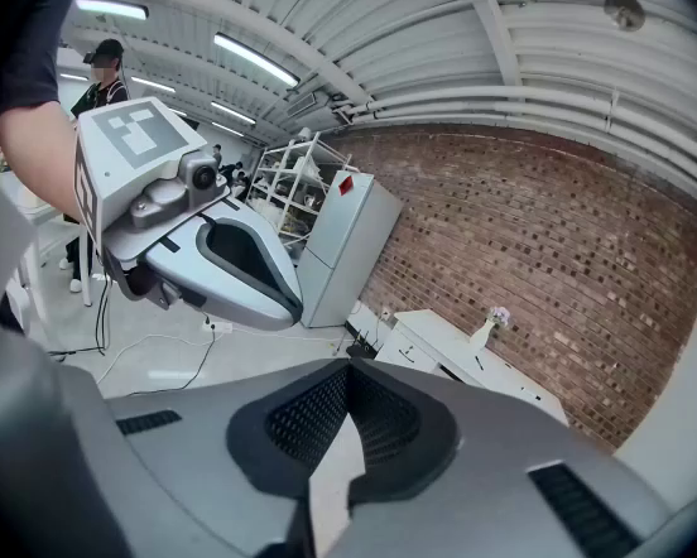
Find a desk. Give the pixel, then the depth in cm.

(472,360), 94 centimeters

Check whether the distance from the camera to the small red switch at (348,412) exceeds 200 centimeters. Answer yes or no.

This photo doesn't show any small red switch.

